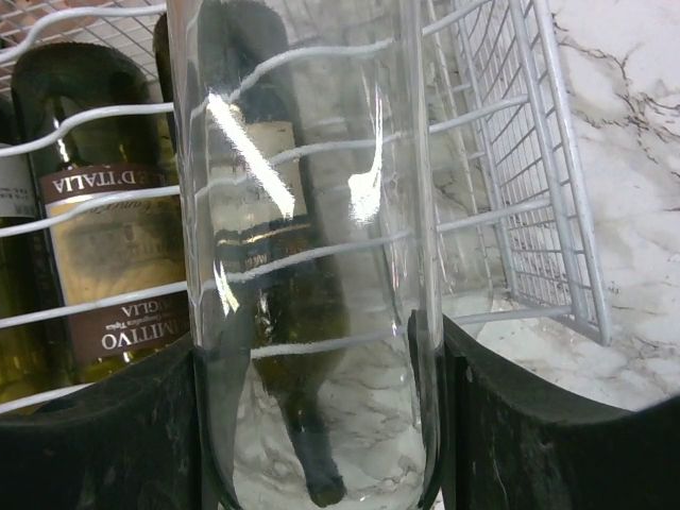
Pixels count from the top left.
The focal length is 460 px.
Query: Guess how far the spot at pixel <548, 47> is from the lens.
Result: About 5.7 in.
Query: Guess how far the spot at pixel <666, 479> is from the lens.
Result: About 1.4 in.
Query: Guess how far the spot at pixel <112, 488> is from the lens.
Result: About 2.5 in.
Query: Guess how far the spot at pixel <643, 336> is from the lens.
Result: About 11.0 in.
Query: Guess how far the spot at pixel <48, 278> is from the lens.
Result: About 11.4 in.
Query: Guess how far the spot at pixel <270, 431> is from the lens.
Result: About 4.2 in.
